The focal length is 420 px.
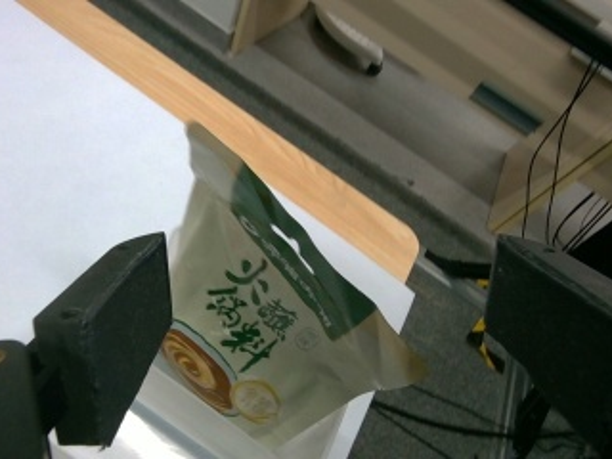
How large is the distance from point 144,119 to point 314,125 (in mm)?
1129

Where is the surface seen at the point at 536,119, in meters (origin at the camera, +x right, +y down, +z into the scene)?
(0.656, -0.314, 1.201)

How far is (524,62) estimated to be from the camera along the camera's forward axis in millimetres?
1127

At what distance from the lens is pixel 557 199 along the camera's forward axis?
1.42m

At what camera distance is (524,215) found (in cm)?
136.2

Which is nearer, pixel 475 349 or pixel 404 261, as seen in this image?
pixel 404 261

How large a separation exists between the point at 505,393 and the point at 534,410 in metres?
0.10

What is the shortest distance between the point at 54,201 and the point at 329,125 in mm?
1272

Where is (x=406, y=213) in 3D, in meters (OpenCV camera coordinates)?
(0.328, -0.053, 1.377)

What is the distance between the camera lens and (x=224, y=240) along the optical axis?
20.8 cm

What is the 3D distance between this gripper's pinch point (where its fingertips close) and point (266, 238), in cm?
7.4

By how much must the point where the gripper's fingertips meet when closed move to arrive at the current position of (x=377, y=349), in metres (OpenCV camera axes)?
(0.022, 0.039, 0.046)

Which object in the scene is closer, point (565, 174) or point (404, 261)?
point (404, 261)

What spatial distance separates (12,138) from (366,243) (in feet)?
1.05

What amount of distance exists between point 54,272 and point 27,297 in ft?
0.07

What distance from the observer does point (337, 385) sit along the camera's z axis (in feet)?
0.66

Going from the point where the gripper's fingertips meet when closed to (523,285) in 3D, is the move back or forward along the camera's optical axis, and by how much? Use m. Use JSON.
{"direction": "back", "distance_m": 0.028}

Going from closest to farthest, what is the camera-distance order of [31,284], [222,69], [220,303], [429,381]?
[220,303], [31,284], [429,381], [222,69]

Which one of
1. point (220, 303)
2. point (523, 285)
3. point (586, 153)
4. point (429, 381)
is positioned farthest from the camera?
point (586, 153)

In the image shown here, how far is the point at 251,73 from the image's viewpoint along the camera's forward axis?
149.8 centimetres

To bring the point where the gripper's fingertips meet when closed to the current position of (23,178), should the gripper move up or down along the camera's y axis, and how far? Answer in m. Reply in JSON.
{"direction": "up", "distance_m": 0.044}

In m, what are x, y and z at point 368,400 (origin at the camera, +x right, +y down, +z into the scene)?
(0.044, 0.122, 0.296)

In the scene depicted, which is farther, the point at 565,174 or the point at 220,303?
the point at 565,174

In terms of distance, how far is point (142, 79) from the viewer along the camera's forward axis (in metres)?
0.43

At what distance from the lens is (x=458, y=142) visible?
1.73 meters

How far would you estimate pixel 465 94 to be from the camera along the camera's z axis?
1257 mm

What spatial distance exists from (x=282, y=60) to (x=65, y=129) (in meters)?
1.40
